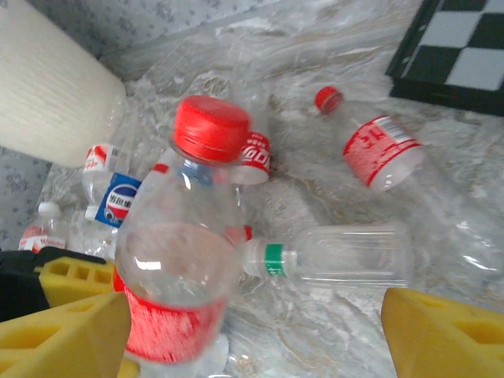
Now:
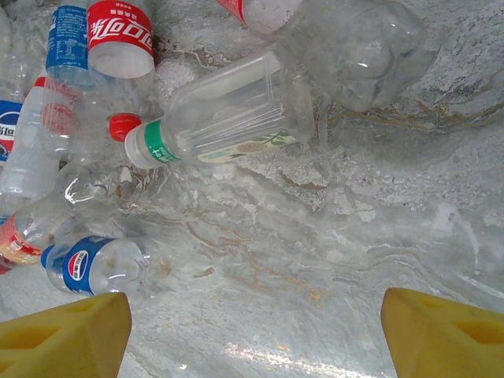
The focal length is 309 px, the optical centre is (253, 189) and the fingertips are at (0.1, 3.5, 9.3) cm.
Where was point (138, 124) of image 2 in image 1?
[252, 233]
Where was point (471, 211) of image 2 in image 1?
out of view
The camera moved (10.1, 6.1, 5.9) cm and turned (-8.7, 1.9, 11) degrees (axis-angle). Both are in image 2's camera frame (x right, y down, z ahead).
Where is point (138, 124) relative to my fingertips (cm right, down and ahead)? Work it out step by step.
Match in image 1: (252, 233)
Lens distortion: small
With the camera's turn undone = (252, 233) rotated by (8.7, -1.9, -11) degrees = (246, 186)
Disparity in x = 246 - 138 = 108 px
Pixels from centre = 246 - 253 = -7 px
Depth = (focal length × move right - pixels from centre × move ahead) / disparity = (309 × 10.1 - (-7) × 5.9) / 108 = (3120.9 - (-41.3)) / 108 = 3162.2 / 108 = 29.3 cm
Right of the camera = (x - centre x) × depth / focal length = (138 - 253) × 29.3 / 309 = -10.9 cm
Down from the camera = (y - centre y) × depth / focal length = (124 - 189) × 29.3 / 309 = -6.2 cm
Offset = (right, down, depth) - fingertips = (-10.9, -6.2, 29.3) - (0.1, 3.5, 9.3) = (-11.0, -9.7, 20.0) cm
Would closing now pinch that exact spot? no
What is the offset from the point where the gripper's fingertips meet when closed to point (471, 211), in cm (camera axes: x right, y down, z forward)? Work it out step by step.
Match in image 1: out of view, so can't triangulate
Depth ≈ 18.1 cm
Right of the camera ≈ 13.0 cm
Down from the camera ≈ 1.3 cm
Offset = (right, down, depth) - fingertips = (13.0, 1.3, 18.1) - (0.1, 3.5, 9.3) = (12.9, -2.2, 8.8) cm
Would closing now pinch that exact spot? no
